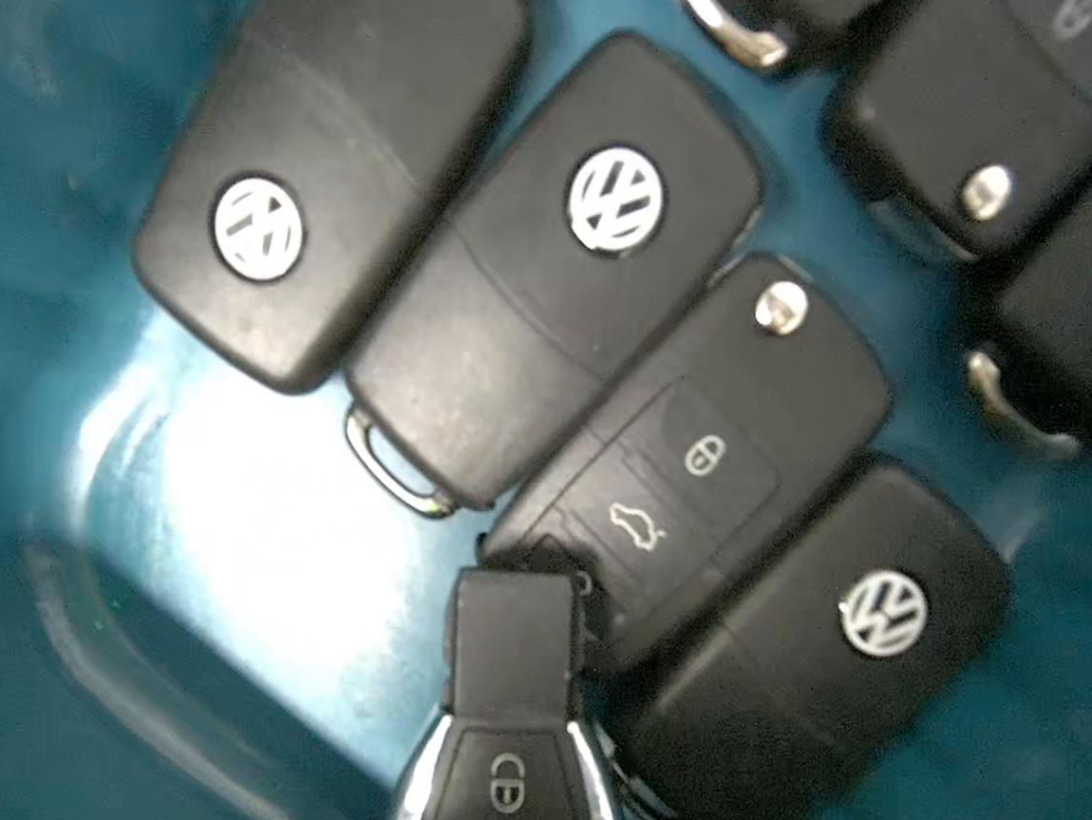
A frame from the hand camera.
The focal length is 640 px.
**Does the VW fobs surpass 20 mm in width? True or false?**
True.

**please estimate depth for the VW fobs
[millimetres]**
About 87 mm.

